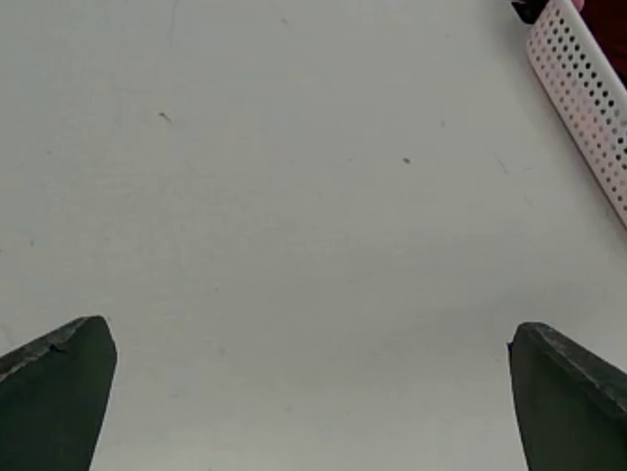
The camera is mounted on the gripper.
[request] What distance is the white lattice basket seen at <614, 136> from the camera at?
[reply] About 26.8 in.
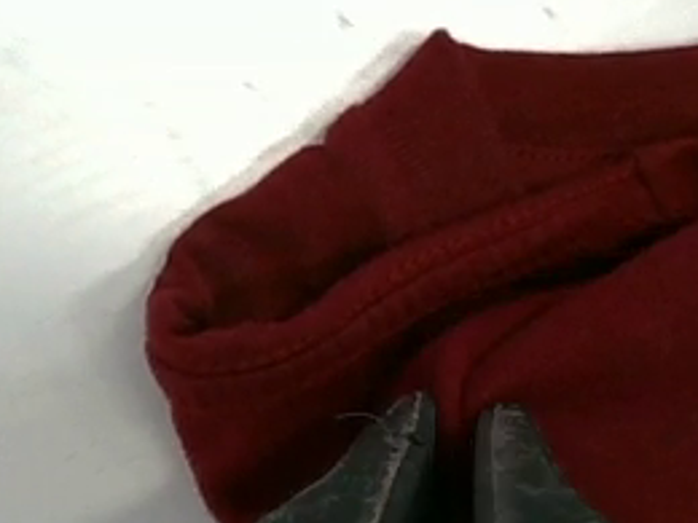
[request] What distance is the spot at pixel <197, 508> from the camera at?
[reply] About 6.4 in.
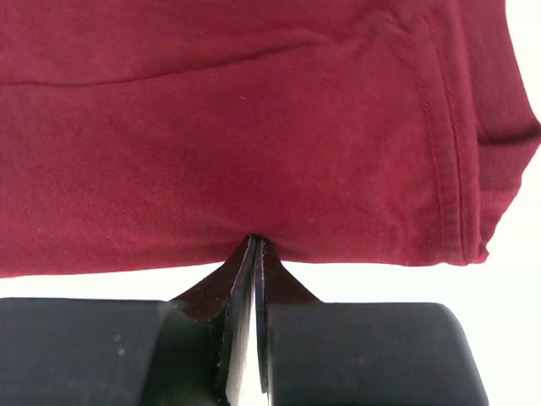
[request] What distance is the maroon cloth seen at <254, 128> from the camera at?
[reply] About 4.8 in.
